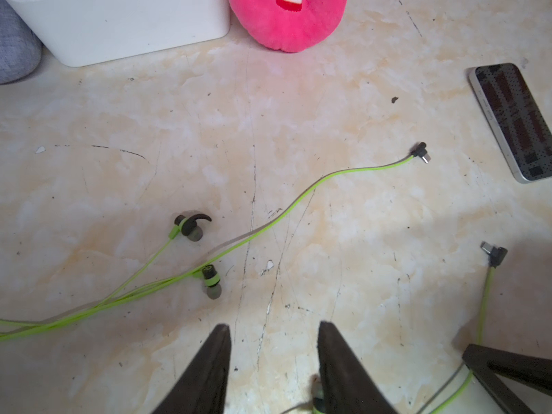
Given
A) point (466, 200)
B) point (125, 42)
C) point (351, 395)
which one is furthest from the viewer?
point (466, 200)

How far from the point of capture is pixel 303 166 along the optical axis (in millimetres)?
237

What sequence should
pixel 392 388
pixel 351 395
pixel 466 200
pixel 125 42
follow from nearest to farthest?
pixel 351 395 → pixel 392 388 → pixel 125 42 → pixel 466 200

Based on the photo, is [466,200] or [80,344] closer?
[80,344]

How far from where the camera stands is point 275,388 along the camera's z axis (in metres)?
0.184

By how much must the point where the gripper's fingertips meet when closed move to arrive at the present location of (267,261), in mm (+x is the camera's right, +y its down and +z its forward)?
(-7, -4, 112)

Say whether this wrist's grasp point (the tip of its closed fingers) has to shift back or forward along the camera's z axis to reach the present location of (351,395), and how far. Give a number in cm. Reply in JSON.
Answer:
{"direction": "back", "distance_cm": 3.3}

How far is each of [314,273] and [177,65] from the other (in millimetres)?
243

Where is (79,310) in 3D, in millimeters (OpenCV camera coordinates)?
(-151, 75, 178)

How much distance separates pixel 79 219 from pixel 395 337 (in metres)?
0.288

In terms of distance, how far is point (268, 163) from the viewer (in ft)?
0.760

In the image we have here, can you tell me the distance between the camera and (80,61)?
0.721 feet

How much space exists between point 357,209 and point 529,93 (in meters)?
0.288

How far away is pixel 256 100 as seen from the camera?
24.7 centimetres

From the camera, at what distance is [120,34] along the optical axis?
0.699ft

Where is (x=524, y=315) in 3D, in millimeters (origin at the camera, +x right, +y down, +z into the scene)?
(243, 99, 231)

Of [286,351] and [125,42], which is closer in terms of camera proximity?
[286,351]

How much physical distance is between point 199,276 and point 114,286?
67mm

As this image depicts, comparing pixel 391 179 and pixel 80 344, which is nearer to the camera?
pixel 80 344

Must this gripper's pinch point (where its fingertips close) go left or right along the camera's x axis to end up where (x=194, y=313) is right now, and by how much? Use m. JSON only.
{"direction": "left", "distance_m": 0.065}

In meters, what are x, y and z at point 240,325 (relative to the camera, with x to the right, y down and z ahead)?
(-0.029, 0.091, 0.191)

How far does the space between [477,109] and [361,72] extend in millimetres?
154

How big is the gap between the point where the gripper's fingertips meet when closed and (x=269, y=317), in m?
0.107

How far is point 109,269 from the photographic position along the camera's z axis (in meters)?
0.188

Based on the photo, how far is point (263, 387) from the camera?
0.599ft

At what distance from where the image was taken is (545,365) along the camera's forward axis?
0.171 meters

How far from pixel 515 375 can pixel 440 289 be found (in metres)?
0.072
